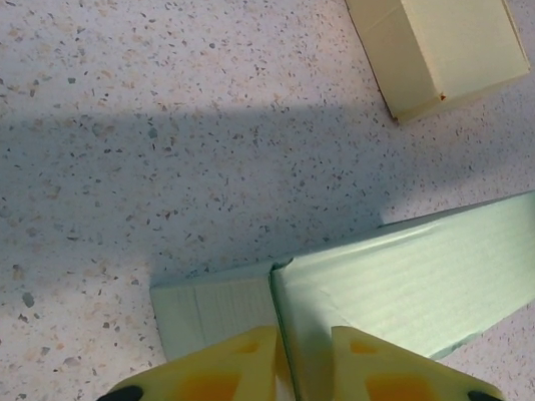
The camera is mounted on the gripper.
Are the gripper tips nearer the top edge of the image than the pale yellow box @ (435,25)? No.
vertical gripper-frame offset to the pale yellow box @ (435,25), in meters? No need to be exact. Up 0.06 m.
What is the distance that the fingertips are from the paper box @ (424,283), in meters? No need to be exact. About 0.05 m.
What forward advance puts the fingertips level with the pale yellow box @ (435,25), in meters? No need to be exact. About 0.22 m.
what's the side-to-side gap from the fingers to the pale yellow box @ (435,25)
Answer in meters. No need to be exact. Right 0.09 m.
